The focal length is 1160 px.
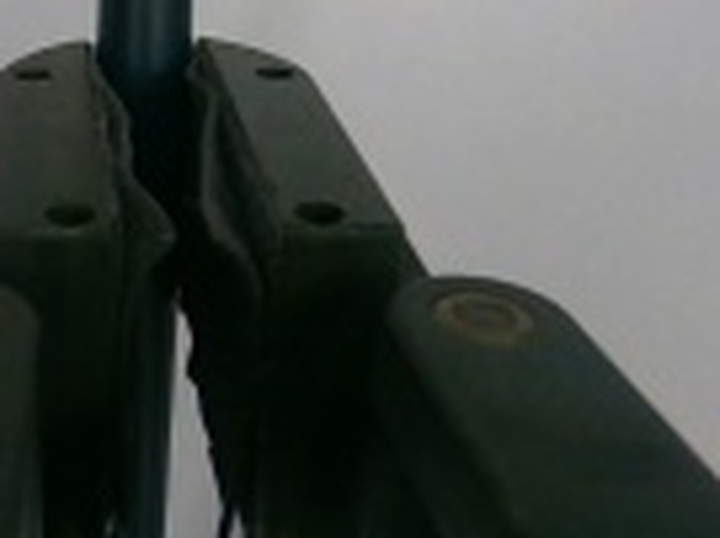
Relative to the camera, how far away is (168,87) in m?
0.093

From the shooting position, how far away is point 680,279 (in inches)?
6.80

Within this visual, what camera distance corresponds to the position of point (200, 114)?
0.093 m

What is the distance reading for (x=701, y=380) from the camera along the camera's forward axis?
17.6 cm

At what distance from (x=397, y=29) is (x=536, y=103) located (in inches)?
0.85

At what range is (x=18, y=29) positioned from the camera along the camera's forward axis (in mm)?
135

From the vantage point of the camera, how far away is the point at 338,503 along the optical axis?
0.073 meters

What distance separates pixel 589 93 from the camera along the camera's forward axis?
0.164 metres

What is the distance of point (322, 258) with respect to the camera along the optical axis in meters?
0.072

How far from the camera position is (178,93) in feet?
0.307

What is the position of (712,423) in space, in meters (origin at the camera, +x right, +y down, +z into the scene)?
(0.046, 0.021, 0.178)

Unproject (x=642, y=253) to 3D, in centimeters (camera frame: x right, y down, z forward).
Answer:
(3.6, -0.3, 17.0)

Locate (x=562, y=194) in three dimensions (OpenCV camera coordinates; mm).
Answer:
(25, -10, 165)
